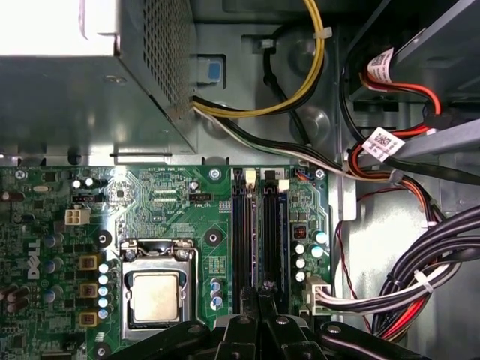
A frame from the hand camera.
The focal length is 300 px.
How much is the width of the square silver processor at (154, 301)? The square silver processor at (154, 301): about 1.2 inches.
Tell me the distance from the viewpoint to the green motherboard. It's about 8.0 inches away.
